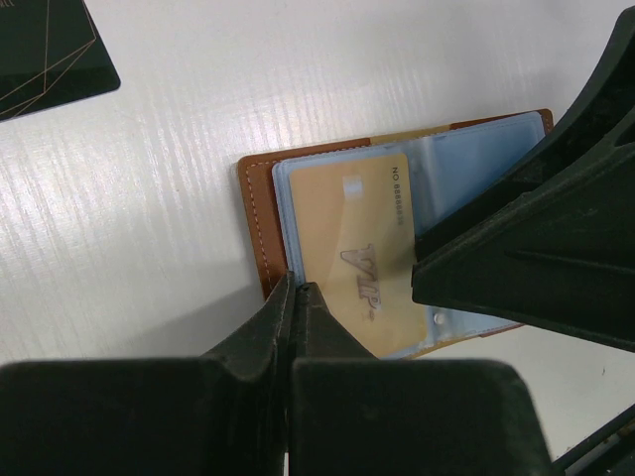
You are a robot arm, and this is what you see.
Operator: From this vantage point, how far off is pixel (197,302)?
a) 15 centimetres
b) 27 centimetres
Robot: a)
Operator: Pixel (607,400) is how far from the camera?
a) 42 centimetres
b) 25 centimetres
c) 14 centimetres
d) 8 centimetres
Robot: b)
Operator: What is the distance between the camera and pixel (46,160)?
a) 12 centimetres
b) 23 centimetres
c) 7 centimetres
Robot: a)
Operator: Compute the norm of the vector from pixel (350,225) to pixel (560,24).
a) 17 centimetres
b) 8 centimetres
Robot: a)
Operator: What's the range from the camera to pixel (49,19)?
a) 2 centimetres
b) 12 centimetres
c) 4 centimetres
d) 7 centimetres
Robot: b)
Operator: Of pixel (350,225) and pixel (607,166), which one is farther from the camera?
a) pixel (607,166)
b) pixel (350,225)
Robot: b)
Operator: Tell me how far into the scene pixel (560,24) sits, measured from the camera.
a) 35 centimetres
b) 21 centimetres
c) 13 centimetres
Robot: b)
